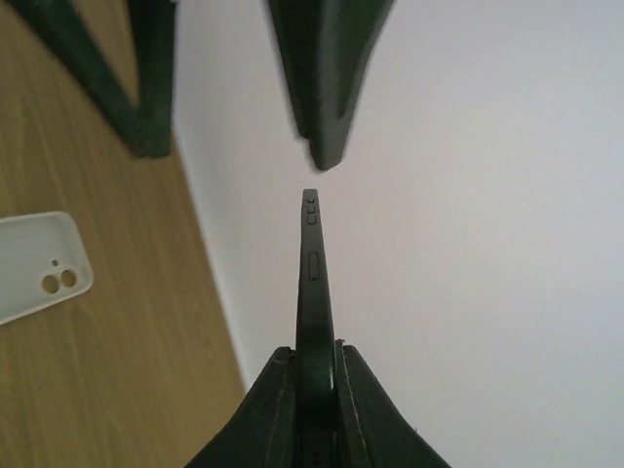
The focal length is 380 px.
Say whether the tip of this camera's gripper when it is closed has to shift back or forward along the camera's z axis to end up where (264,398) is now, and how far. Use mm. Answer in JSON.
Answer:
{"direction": "back", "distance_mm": 30}

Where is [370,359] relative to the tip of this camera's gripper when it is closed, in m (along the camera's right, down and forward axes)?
(0.079, 0.142, 0.442)

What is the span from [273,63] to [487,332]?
45.7cm

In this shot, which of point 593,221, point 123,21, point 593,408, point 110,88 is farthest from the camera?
point 123,21

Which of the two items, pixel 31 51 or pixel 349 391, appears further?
pixel 31 51

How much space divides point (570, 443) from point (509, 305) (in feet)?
0.629

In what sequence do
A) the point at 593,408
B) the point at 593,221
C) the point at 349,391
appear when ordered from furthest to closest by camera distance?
the point at 593,408, the point at 593,221, the point at 349,391

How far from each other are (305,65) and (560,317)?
19.58 inches

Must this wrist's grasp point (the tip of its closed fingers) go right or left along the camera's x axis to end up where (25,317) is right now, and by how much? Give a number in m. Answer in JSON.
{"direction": "left", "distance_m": 0.227}

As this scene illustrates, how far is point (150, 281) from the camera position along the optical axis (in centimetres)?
43.5

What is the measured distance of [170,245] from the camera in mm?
480

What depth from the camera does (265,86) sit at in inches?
20.81

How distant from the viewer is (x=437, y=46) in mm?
458

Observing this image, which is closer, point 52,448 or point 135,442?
point 52,448

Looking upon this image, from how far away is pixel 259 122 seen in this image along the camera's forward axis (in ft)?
1.764

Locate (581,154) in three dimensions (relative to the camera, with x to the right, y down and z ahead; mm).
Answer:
(302, -91, 425)

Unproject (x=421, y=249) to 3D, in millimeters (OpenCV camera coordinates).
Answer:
(140, 18, 495)

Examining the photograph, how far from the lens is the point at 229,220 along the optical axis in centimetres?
57.2

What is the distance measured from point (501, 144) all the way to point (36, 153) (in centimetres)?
48.6

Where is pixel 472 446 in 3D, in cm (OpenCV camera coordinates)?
(21.6, 28.6, 51.3)

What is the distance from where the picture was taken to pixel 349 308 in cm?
53.5

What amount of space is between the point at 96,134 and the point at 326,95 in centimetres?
40.1

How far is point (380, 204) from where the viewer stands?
0.503 metres

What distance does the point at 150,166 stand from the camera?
0.481 meters

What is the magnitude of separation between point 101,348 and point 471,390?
0.445 m

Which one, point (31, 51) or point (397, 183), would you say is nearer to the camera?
point (31, 51)

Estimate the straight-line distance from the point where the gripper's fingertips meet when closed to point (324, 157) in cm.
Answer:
5.5
